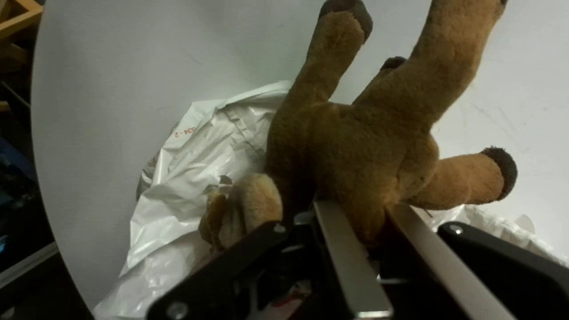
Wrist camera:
How far does the camera sit from the brown plush four-legged toy animal seen at (350, 147) in mm? Number only.
124
distance camera the point at (540, 273)
Answer in mm. Number only.
97
So which is further, the point at (112, 159) or the point at (110, 18)?
point at (112, 159)
Which of these two is further from the camera: the point at (232, 54), the point at (316, 232)?
point at (232, 54)
How far off is the point at (448, 98) from whoever took this picture in mm? Number only.
111
Find the distance between the point at (383, 241) and the camera. Answer in mm. Number only.
135
